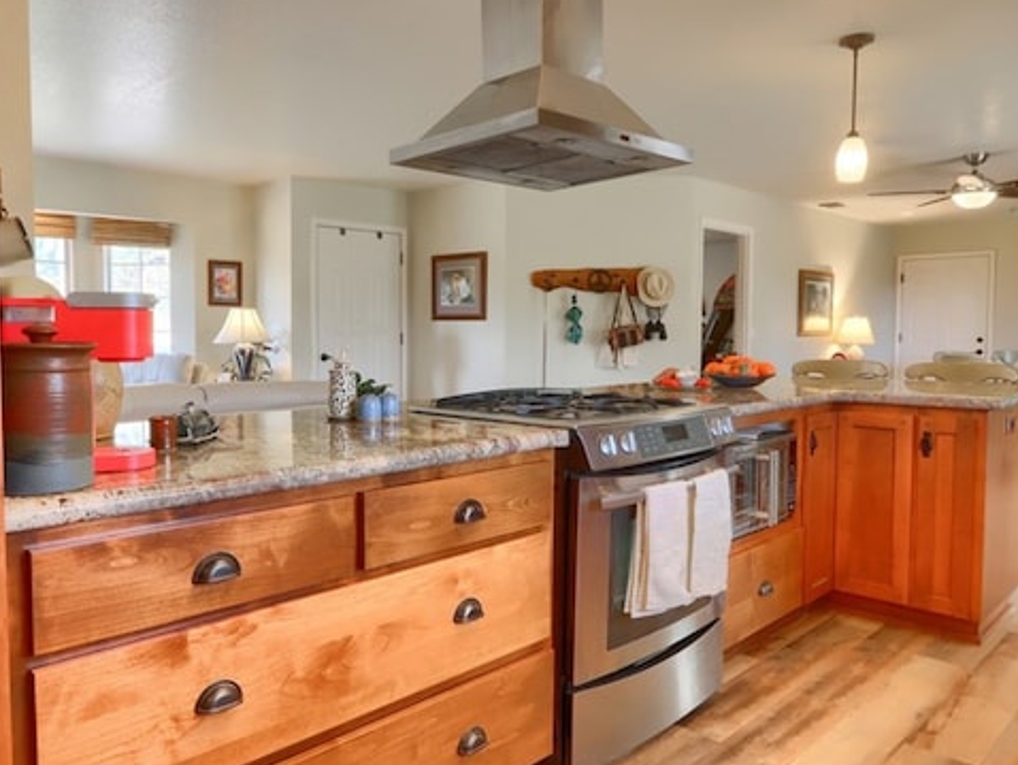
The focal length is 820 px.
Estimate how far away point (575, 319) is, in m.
6.31
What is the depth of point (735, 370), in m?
3.14
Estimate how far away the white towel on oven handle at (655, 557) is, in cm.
199.0
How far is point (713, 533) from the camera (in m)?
2.12
